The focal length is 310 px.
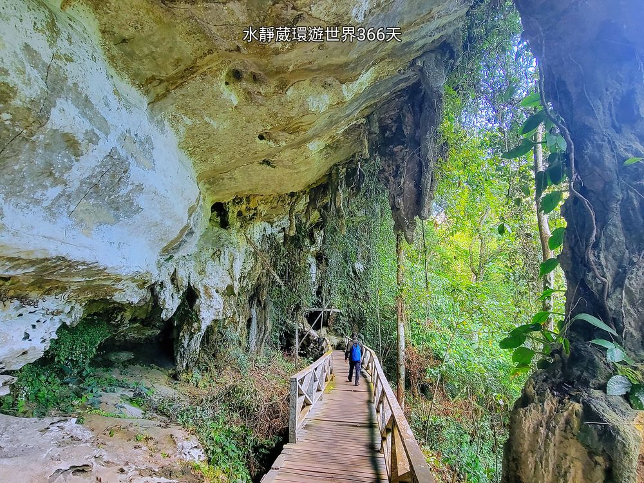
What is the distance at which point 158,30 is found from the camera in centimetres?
285

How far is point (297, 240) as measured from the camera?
1101cm

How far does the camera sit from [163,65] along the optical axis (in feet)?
10.3

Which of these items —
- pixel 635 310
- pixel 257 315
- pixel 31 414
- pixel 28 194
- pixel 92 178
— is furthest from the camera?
pixel 257 315

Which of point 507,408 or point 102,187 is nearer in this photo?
point 102,187

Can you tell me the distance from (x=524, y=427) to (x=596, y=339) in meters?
0.51

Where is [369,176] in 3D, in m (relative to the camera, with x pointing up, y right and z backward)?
(1.63, 1.21, -7.91)

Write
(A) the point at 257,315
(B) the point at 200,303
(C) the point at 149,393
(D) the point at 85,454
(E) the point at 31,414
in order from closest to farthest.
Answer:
(D) the point at 85,454
(E) the point at 31,414
(C) the point at 149,393
(B) the point at 200,303
(A) the point at 257,315

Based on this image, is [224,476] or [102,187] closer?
[102,187]

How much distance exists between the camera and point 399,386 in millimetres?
8539

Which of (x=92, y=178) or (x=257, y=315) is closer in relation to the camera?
(x=92, y=178)

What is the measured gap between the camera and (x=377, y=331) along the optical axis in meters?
13.0

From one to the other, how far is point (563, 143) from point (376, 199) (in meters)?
7.39

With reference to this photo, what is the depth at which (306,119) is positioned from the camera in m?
4.57

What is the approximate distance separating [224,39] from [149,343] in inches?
306

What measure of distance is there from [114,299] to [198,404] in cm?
262

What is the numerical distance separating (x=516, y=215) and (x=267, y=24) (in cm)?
417

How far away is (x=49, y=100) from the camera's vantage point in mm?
2199

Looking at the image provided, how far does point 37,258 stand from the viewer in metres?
2.72

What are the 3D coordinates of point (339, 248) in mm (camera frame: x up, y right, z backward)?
(-291, 670, -12336)

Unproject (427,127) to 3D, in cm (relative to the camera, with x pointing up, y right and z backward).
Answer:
(216, 202, -598)

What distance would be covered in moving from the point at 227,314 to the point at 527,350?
25.4 ft

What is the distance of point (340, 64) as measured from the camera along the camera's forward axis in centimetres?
384
